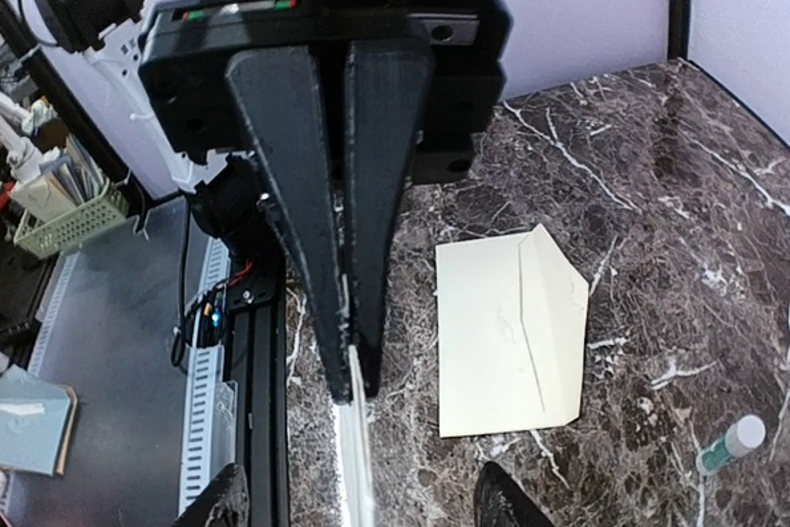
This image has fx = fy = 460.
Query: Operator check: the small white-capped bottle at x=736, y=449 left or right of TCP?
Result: right
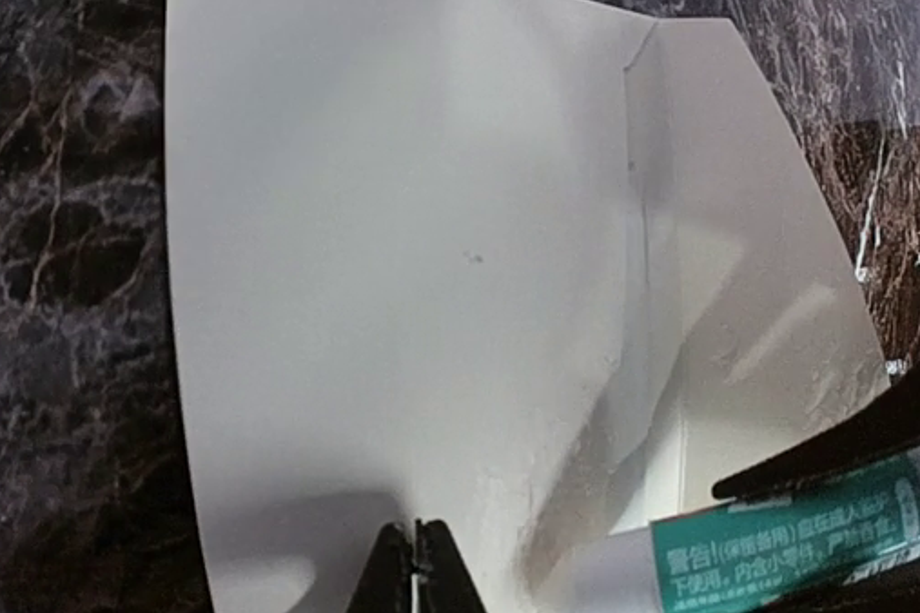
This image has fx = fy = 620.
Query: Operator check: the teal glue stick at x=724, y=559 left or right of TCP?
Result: right
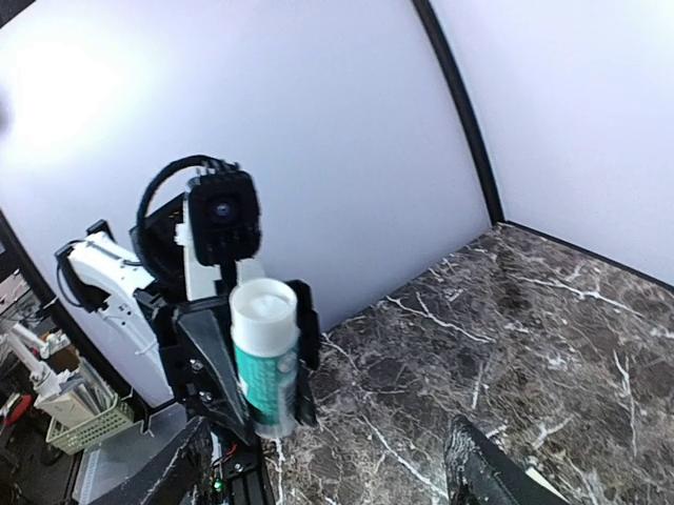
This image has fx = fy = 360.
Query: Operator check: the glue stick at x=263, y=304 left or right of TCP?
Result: left
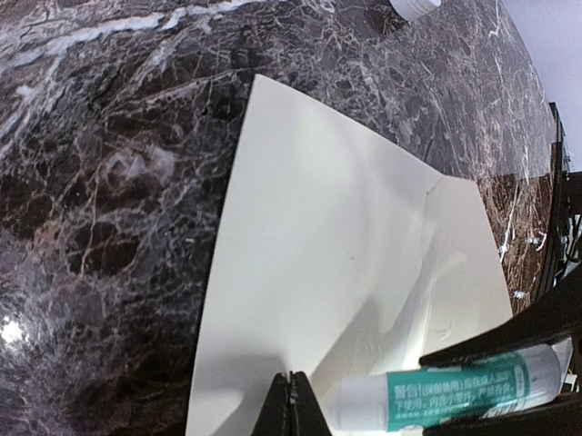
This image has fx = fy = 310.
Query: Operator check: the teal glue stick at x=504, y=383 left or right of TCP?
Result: right
